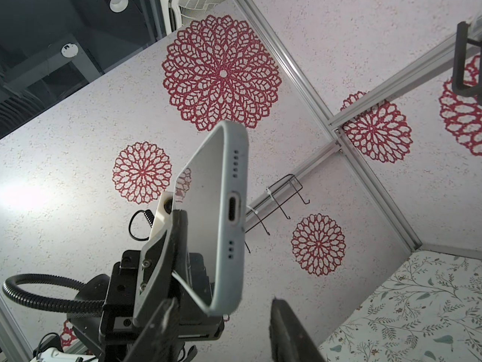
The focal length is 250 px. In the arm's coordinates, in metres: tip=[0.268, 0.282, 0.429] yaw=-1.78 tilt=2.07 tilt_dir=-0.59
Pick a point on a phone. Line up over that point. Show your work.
Phone: pixel (218, 255)
Spot straight below the gripper: (222, 313)
Gap right in the picture: about 0.010 m
Gap up in the picture: about -0.009 m, after correcting for the viewing angle (in raw pixels, the point is above the landing spot)
Picture right, in the arm's axes = (cos(yaw), sin(yaw)) = (cos(-1.78), sin(-1.78)) = (-0.208, -0.978)
Picture up, in the arm's axes = (-sin(yaw), cos(yaw)) = (0.978, -0.208)
Move = gap right * picture right + gap up * picture up = 0.010 * (-0.208, -0.978) + (-0.009) * (0.978, -0.208) = (-0.011, -0.008) m
Target = tip + move = (0.268, 0.282) + (-0.011, -0.008) = (0.257, 0.274) m
Distance to move = sqrt((-0.011)^2 + (-0.008)^2) = 0.014 m
Lined up before moving (within 0.02 m)? 0.014 < 0.02, so yes
